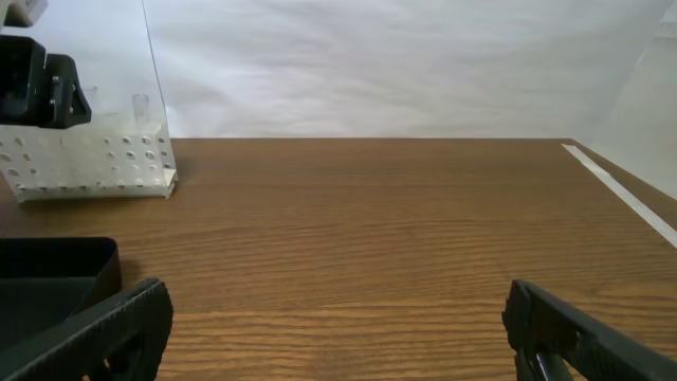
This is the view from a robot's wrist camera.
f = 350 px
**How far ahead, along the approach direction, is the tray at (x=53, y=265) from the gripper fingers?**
roughly 14.0 centimetres

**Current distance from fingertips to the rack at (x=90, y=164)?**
roughly 44.3 centimetres

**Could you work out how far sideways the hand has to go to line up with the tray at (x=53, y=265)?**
left: 27.0 centimetres

